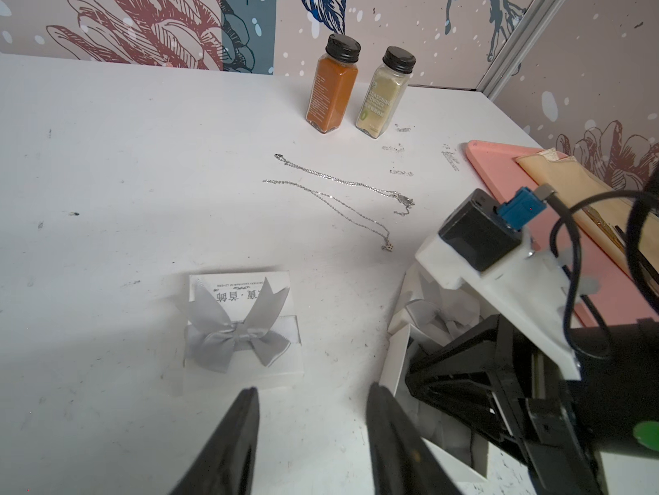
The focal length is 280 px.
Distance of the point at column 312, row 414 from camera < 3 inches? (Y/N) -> N
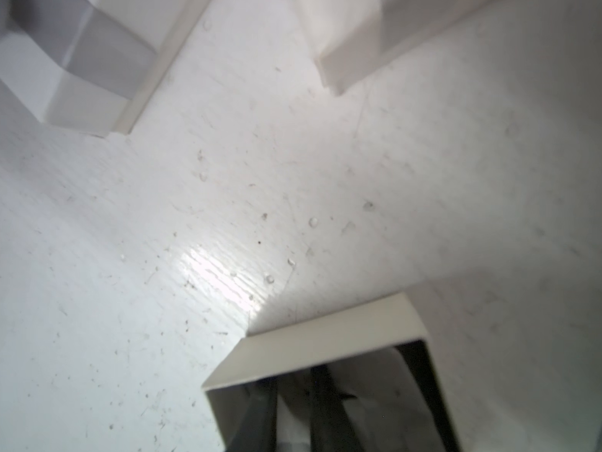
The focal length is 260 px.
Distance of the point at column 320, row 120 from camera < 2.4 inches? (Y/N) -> N
